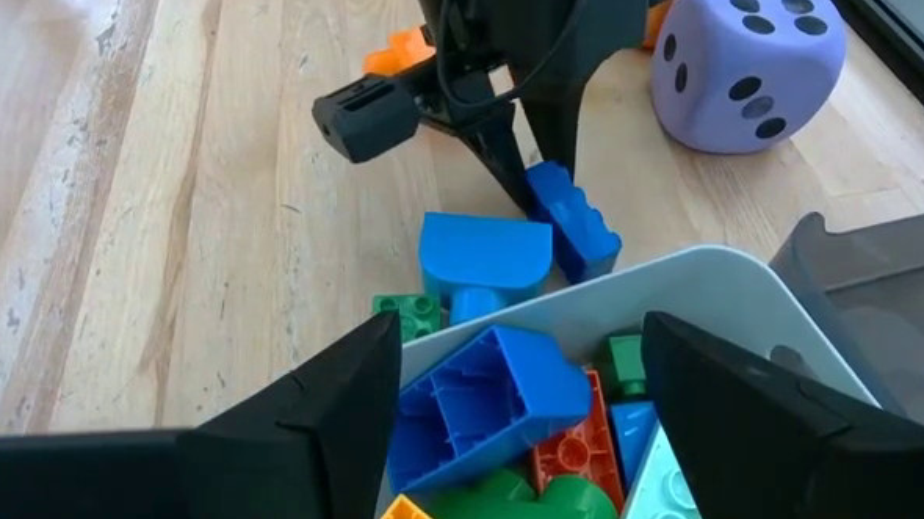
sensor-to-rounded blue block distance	242 millimetres
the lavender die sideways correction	right 130 millimetres
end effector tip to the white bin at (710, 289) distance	121 millimetres
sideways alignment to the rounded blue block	left 8 millimetres
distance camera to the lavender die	257 millimetres
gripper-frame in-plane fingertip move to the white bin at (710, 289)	right 81 millimetres, down 30 millimetres
